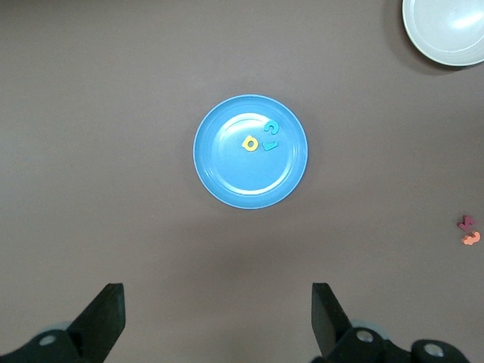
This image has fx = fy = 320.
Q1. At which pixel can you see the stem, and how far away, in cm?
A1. can't see any stem

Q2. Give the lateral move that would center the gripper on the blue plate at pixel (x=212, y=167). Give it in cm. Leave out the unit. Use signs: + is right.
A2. -3.8

